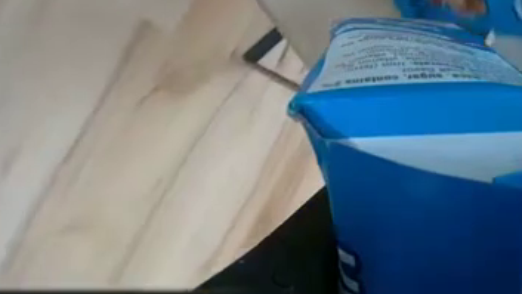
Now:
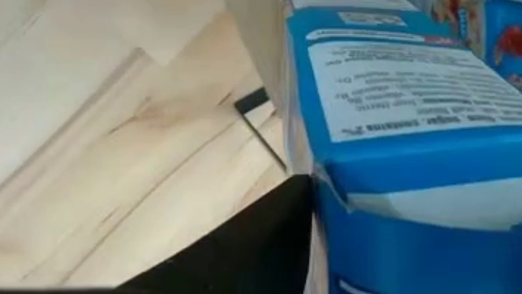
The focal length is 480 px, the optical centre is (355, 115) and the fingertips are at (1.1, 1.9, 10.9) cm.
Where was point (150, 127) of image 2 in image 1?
[173, 93]
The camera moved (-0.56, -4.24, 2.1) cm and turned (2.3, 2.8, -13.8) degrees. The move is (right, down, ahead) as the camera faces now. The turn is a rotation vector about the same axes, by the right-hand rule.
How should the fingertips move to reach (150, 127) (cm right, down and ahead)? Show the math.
Same point in image 1: (173, 93)
Lens distortion: small
Without the rotation = (173, 93) rotated by (-2.3, -2.8, 13.8) degrees = (155, 66)
Parallax in y = 66 − 127 = -61 px
Pixels from centre = 66 − 115 = -49 px
Depth = (focal length × move down − pixels from centre × move ahead) ÷ parallax = (480 × (-4.24) − (-49) × 2.1) ÷ (-61) = (-2035.2 − (-102.9)) ÷ (-61) = -1932.3 ÷ (-61) = 31.7 cm
Right of the camera = (x − centre x) × depth ÷ focal length = (150 − 355) × 31.7 ÷ 480 = -13.5 cm
Down from the camera = (y − centre y) × depth ÷ focal length = (127 − 115) × 31.7 ÷ 480 = 0.8 cm
From the fingertips = (right, down, depth) − fingertips = (-13.5, 0.8, 31.7) − (1.1, 1.9, 10.9) = (-14.6, -1.1, 20.8) cm
Between the fingers? no
